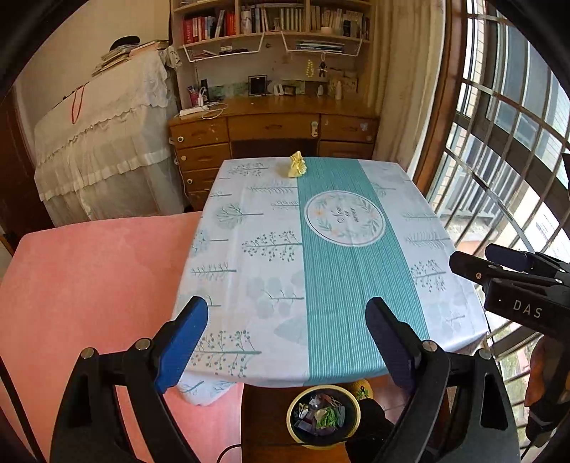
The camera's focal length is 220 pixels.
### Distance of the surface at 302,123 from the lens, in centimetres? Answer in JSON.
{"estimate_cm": 102.6}

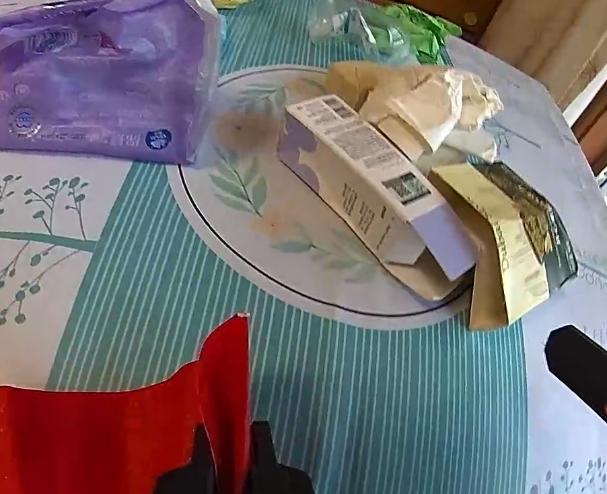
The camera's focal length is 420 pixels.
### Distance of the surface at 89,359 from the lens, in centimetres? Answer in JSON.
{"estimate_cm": 14.0}

